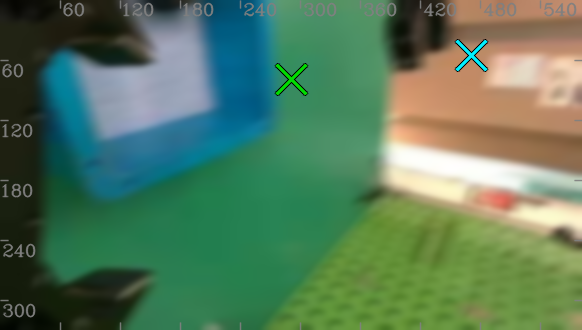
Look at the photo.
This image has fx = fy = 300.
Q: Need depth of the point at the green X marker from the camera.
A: 0.6 metres
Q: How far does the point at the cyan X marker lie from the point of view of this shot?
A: 2.1 metres
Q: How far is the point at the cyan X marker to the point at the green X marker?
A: 2.0 metres
